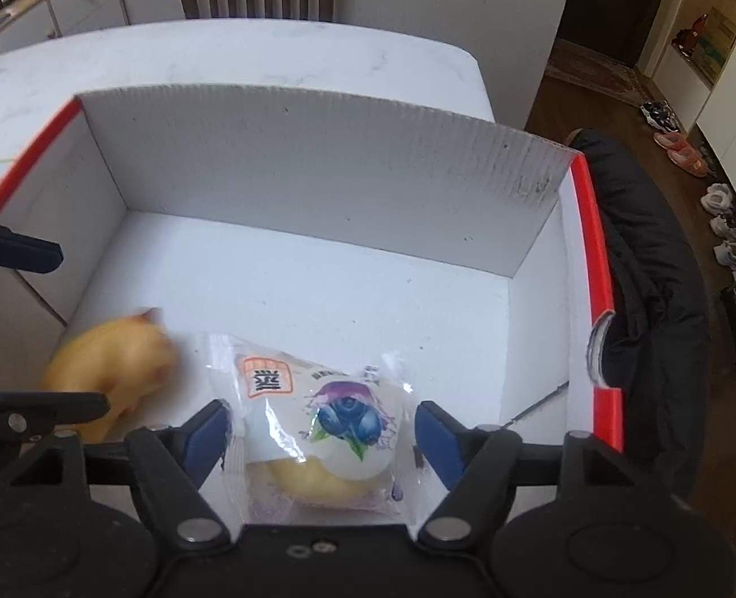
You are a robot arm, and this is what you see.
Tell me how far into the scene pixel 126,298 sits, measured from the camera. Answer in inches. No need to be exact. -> 9in.
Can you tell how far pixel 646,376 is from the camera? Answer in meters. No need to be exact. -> 0.21m.
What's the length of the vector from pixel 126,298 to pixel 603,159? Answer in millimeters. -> 390mm.
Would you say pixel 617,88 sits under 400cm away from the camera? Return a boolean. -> True
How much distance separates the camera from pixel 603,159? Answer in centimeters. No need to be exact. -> 32cm.
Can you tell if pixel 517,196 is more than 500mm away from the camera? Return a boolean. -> False
